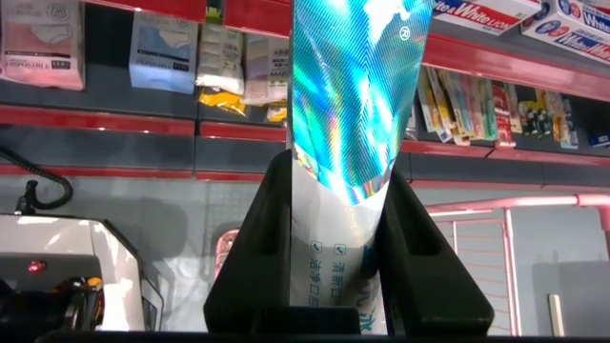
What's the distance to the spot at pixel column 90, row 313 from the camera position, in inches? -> 31.5 inches
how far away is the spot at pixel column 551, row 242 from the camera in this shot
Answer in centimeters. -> 159.9 centimeters
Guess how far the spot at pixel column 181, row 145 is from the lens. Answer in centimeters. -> 102.4 centimeters
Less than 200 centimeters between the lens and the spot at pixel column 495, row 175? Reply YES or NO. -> YES
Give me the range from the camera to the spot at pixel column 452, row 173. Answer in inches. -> 52.4 inches
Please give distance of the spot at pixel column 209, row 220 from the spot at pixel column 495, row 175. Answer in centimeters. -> 125.0 centimeters
